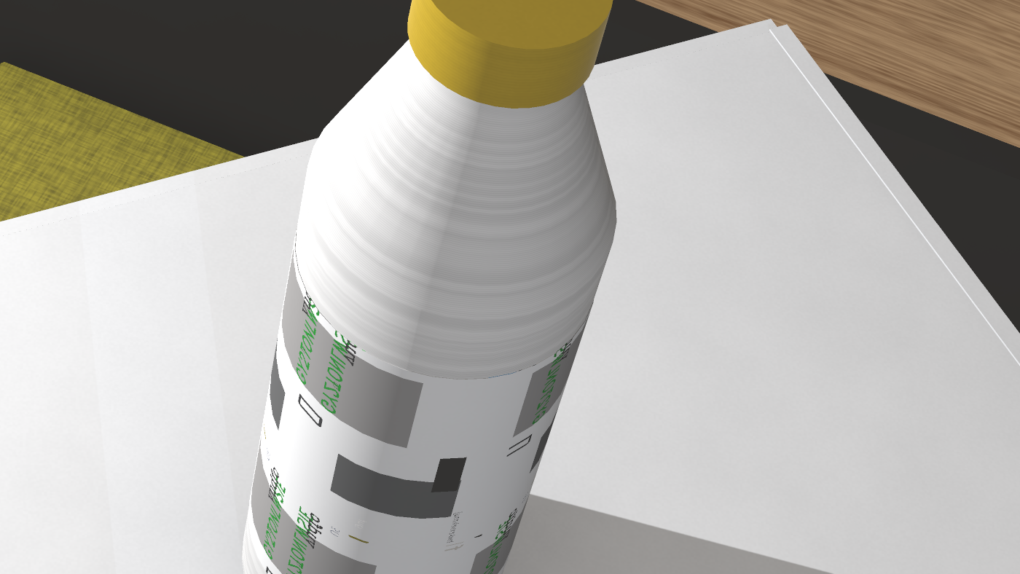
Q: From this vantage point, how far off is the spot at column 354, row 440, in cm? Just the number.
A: 41.7
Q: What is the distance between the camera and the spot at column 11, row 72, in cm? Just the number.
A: 127.2
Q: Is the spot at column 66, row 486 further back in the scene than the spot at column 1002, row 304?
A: No
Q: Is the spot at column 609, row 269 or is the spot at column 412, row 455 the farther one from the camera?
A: spot at column 609, row 269
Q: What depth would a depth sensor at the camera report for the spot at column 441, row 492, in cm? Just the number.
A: 42.5
